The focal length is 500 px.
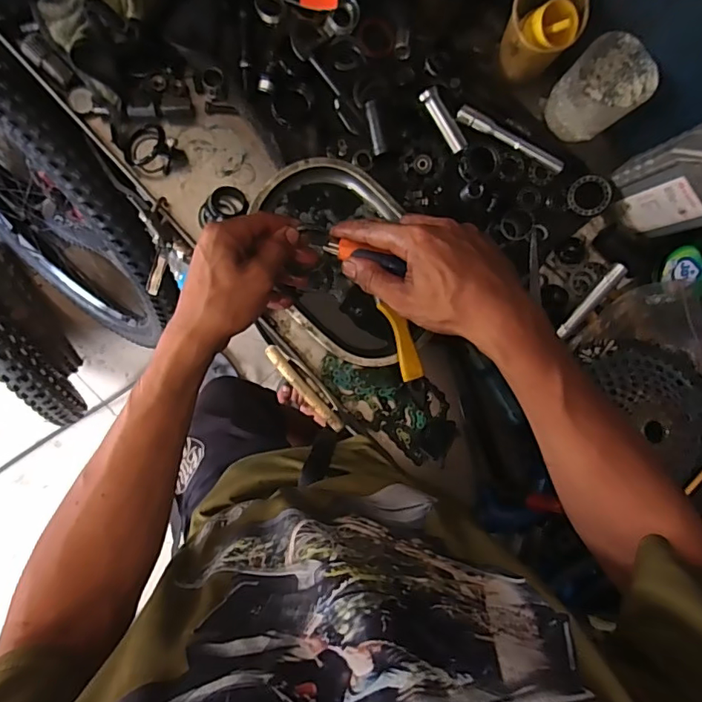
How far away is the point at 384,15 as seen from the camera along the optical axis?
527 millimetres

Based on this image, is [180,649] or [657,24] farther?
[657,24]

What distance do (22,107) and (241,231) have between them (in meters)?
0.513

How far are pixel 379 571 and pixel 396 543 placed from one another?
0.177ft

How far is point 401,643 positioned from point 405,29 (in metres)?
0.560

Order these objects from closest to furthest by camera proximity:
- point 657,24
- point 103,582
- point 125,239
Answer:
point 103,582, point 657,24, point 125,239

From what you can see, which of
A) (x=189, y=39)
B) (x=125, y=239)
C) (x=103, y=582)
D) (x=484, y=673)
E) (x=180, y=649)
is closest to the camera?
(x=484, y=673)

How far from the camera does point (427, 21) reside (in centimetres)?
52.3

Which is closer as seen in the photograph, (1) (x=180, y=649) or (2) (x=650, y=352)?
(1) (x=180, y=649)

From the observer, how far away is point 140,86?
1.658 ft

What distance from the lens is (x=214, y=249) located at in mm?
382

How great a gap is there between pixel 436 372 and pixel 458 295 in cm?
20.3

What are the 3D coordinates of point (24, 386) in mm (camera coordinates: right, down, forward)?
(-519, 57, 800)

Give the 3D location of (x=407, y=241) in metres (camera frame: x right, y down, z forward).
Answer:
(0.043, -0.082, 0.377)

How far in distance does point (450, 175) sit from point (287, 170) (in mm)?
174

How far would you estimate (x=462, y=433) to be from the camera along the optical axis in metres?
0.550

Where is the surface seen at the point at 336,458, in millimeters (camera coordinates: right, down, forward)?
(-16, 115, 540)

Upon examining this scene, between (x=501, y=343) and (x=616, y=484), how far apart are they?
0.125m

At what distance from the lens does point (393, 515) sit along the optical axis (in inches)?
16.37

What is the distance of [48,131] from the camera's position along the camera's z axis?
702 millimetres

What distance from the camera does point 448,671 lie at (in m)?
0.219

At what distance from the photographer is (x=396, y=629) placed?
245 mm
